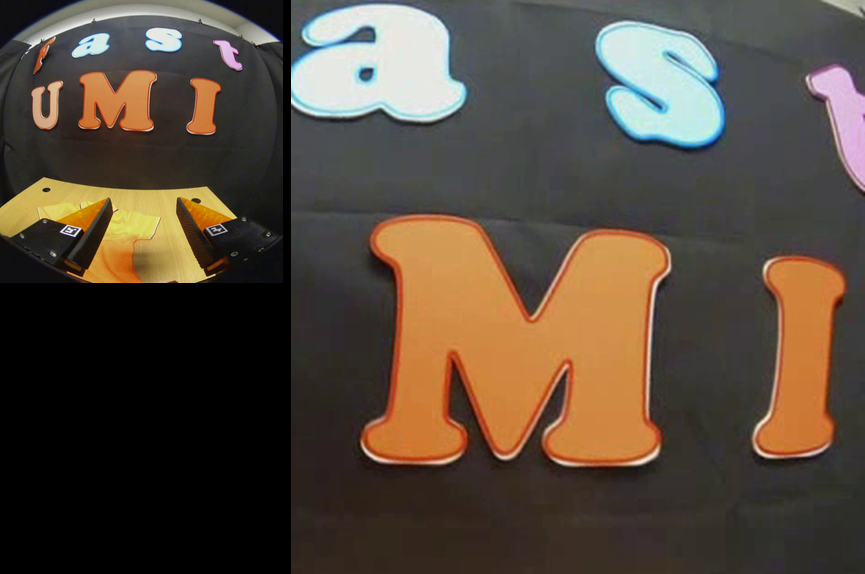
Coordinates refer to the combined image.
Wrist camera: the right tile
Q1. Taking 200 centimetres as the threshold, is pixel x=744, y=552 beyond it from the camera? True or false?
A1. false

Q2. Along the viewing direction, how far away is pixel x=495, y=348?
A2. 0.689 metres

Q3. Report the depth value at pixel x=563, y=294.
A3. 0.731 metres

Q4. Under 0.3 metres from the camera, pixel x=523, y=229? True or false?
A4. false

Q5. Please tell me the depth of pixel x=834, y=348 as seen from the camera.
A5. 0.860 metres

